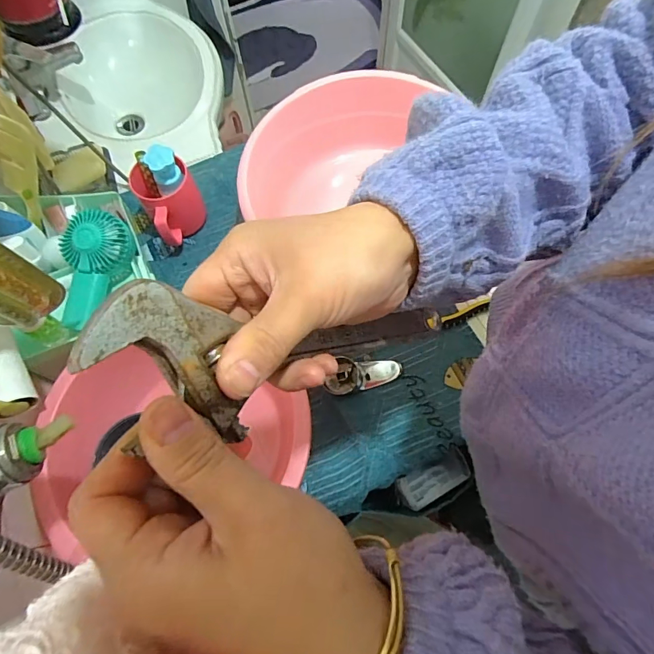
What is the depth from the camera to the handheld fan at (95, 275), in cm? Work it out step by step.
Edge pixels: (76, 212), (80, 330)
True size across the view ≈ 14.0 cm
Size in pixels = √((80 − 76)² + (330 − 212)²) = 118 px
Focal length ≈ 420 px
Depth = focal length × true size / size in pixels = 420 × 14.0 / 118 = 49.8 cm
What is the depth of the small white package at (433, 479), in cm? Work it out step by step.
Edge pixels: (400, 500), (467, 461)
True size across the view ≈ 11.5 cm
Size in pixels = √((467 − 400)² + (500 − 461)²) = 78 px
Depth = focal length × true size / size in pixels = 420 × 11.5 / 78 = 61.9 cm
